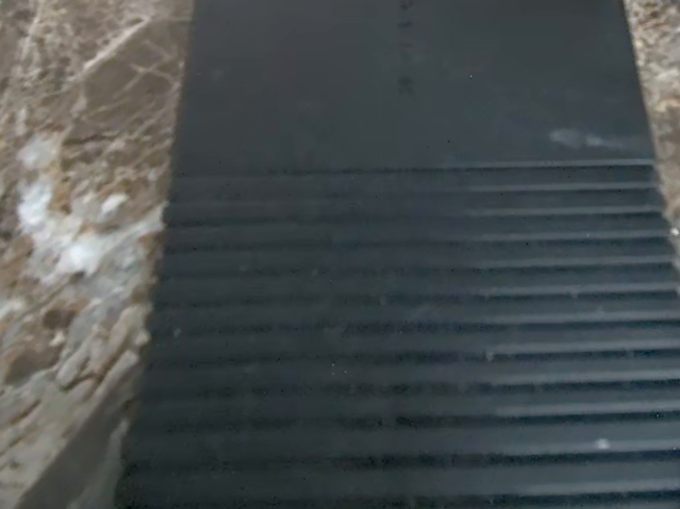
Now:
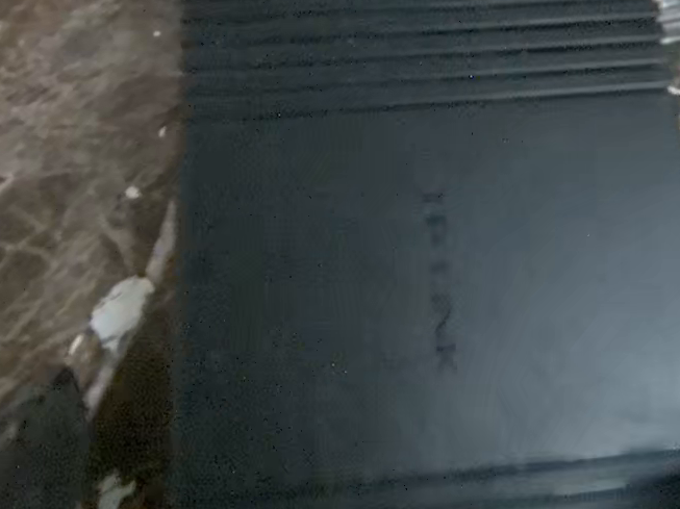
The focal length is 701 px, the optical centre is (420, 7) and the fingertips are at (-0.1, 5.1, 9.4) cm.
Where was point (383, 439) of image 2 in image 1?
[349, 141]
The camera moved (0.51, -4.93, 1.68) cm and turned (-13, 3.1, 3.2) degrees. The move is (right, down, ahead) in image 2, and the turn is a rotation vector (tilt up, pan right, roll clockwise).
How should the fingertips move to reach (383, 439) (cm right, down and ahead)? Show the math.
Same point in image 1: (349, 141)
Lens distortion: small
Without the rotation = (349, 141) rotated by (13, -3.1, -3.2) degrees = (315, -15)
Disparity in y = -15 - 439 = -454 px
Pixels from centre = -15 - 7 = -22 px
Depth = (focal length · move down - pixels from centre · move ahead) / disparity = (701 · (-4.93) - (-22) · 1.68) / (-454) = (-3455.93 - (-36.96)) / (-454) = -3418.97 / (-454) = 7.5 cm
Right of the camera ≈ -0.4 cm
Down from the camera ≈ 4.3 cm
From the fingertips = (right, down, depth) - fingertips = (-0.4, 4.3, 7.5) - (-0.1, 5.1, 9.4) = (-0.3, -0.8, -1.9) cm
If I closed now, would that point be between the fingertips? maybe
